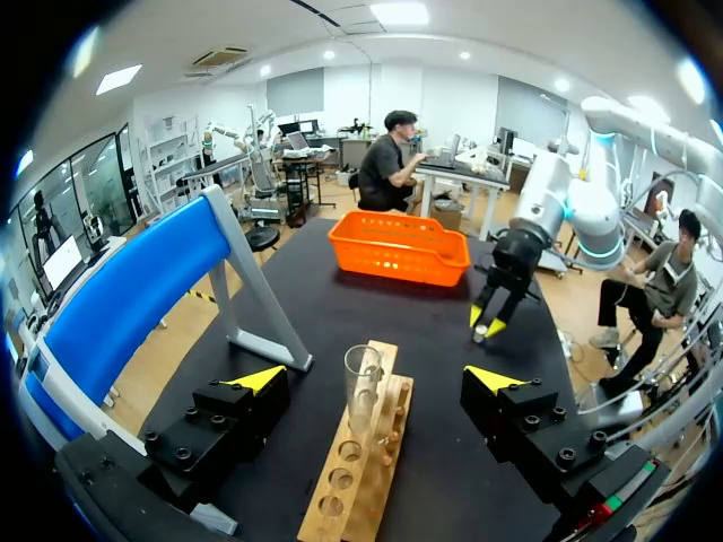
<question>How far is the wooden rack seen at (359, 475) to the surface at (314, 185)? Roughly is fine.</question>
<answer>I get 12 ft.</answer>
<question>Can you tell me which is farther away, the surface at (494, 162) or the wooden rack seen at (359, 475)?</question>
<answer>That's the surface at (494, 162).</answer>
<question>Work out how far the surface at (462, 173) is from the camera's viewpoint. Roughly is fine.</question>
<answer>I'd say 5 ft.</answer>
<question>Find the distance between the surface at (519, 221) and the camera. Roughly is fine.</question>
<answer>Its depth is about 1 ft.</answer>
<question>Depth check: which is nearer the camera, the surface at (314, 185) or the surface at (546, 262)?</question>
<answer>I'd say the surface at (546, 262).</answer>
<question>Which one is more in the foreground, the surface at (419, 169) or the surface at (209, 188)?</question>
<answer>The surface at (209, 188), by the look of it.</answer>
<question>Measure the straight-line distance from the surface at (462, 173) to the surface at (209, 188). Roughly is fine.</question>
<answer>About 5 ft.</answer>
